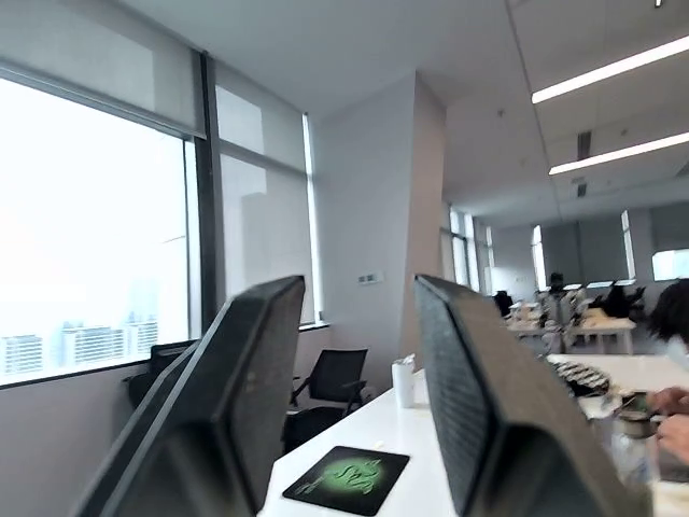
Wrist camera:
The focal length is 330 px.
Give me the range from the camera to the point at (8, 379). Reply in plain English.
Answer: I'd say 120.5 cm.
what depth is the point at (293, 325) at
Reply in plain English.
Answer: Roughly 8.7 cm from the viewpoint.
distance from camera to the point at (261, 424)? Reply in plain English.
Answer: That's 6.7 cm.
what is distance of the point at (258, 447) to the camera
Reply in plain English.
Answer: Somewhere near 6.7 cm.
